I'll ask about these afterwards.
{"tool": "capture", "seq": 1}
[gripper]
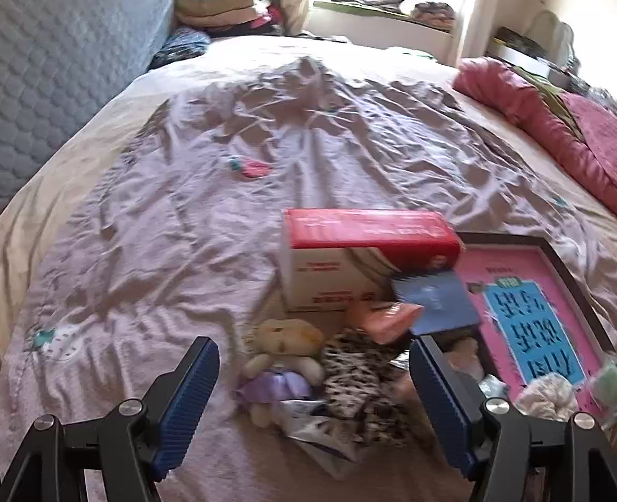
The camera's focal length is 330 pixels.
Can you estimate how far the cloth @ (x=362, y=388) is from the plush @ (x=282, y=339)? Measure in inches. 3.1 inches
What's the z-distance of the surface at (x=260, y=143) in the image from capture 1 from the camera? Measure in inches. 21.9 inches
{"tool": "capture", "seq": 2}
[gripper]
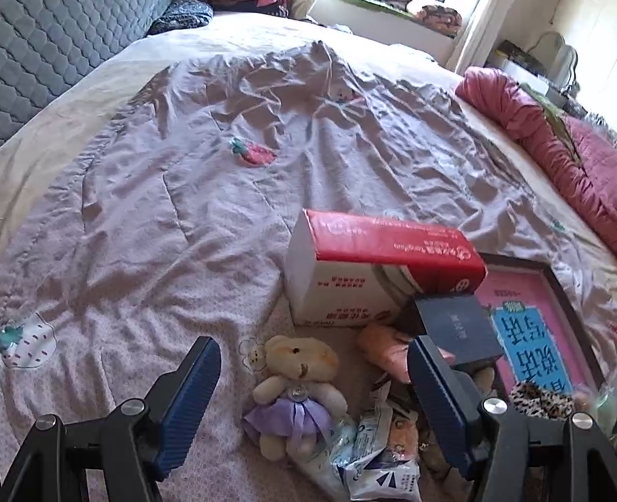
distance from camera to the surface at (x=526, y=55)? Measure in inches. 92.2 inches
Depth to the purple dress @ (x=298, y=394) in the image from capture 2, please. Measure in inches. 8.4 inches
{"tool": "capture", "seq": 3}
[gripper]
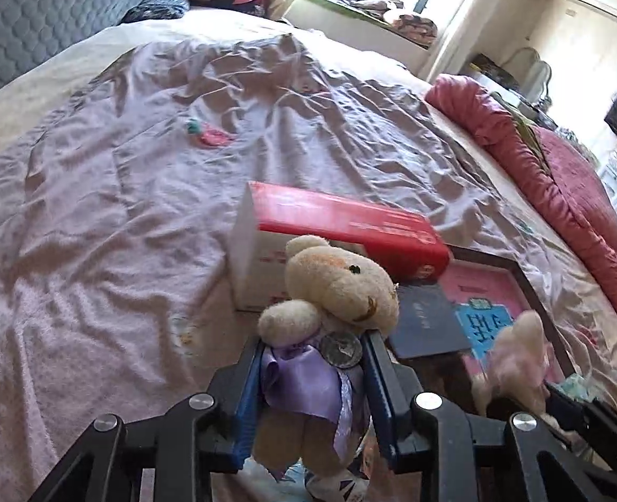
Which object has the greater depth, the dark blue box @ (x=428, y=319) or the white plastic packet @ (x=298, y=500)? The dark blue box
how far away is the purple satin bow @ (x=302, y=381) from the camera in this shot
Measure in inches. 4.0 inches
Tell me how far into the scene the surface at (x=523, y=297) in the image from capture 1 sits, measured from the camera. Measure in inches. 14.2 inches
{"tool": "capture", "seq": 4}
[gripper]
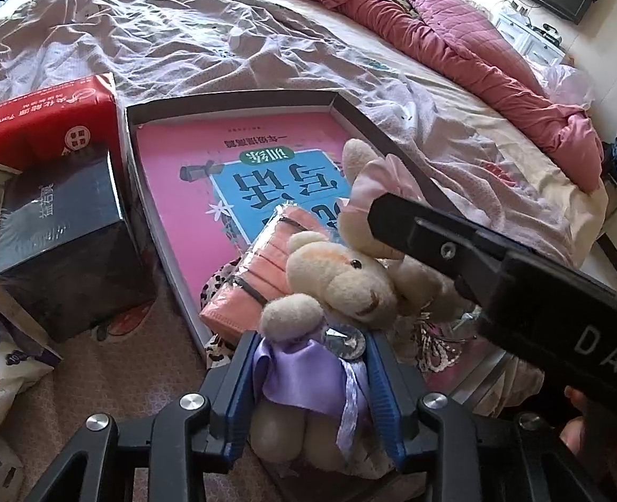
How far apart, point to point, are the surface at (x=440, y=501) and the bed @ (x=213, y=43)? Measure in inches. 22.1 inches
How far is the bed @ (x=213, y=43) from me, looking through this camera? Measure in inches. 16.7 inches
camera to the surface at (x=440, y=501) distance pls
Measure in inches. 1.6 inches
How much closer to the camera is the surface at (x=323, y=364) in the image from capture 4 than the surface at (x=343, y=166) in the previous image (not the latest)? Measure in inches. 14.9 inches
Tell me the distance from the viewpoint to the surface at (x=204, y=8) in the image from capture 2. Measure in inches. 44.3 inches
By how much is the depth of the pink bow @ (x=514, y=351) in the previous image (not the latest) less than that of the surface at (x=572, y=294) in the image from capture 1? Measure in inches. 8.3 inches
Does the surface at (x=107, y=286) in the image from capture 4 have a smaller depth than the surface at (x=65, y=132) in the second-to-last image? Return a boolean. True
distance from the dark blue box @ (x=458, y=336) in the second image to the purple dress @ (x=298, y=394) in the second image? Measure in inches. 5.5 inches
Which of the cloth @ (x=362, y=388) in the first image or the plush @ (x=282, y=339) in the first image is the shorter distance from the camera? The cloth
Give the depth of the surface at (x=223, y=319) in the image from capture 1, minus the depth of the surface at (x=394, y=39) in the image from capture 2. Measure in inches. -84.9 inches
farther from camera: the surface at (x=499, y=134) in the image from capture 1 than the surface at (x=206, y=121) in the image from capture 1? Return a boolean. True
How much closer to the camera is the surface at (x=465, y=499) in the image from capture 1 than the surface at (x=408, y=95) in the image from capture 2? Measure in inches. 23.3 inches
